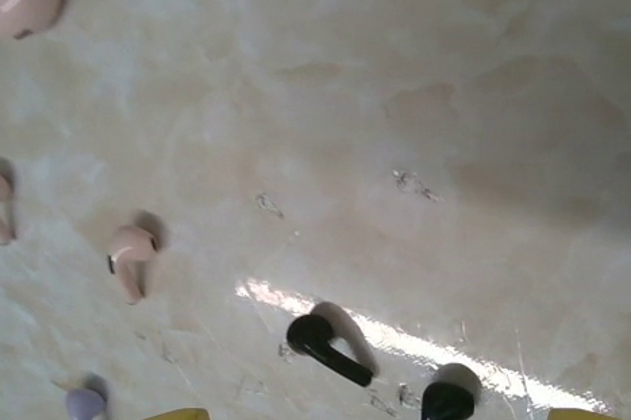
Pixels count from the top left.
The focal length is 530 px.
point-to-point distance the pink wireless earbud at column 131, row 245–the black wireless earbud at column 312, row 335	3.1 inches
